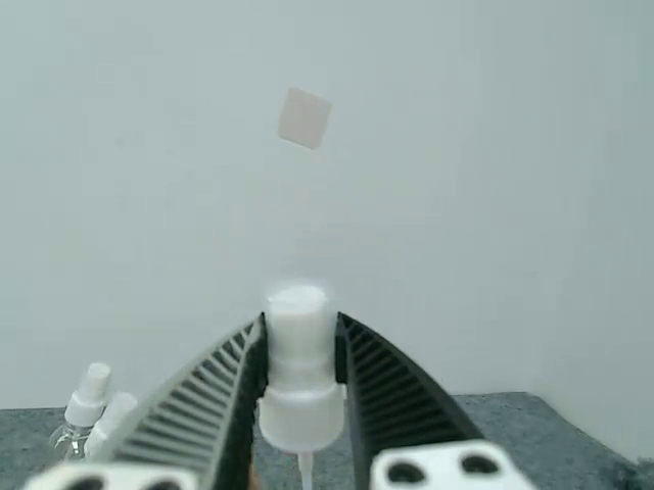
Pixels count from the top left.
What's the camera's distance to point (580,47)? 612 mm
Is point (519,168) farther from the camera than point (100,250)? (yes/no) Yes
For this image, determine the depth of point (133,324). 544 mm
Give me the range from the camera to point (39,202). 472 mm
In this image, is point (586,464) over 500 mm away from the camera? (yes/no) Yes
